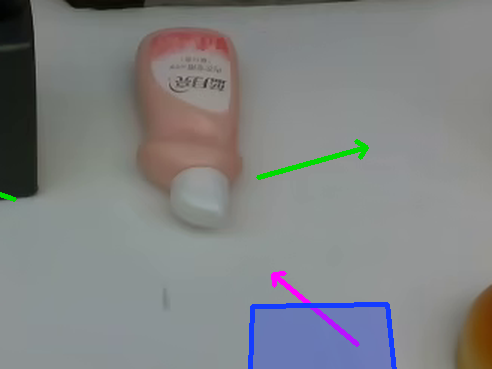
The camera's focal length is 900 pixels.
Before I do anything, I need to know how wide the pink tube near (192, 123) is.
0.048 m
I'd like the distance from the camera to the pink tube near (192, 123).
0.445 m
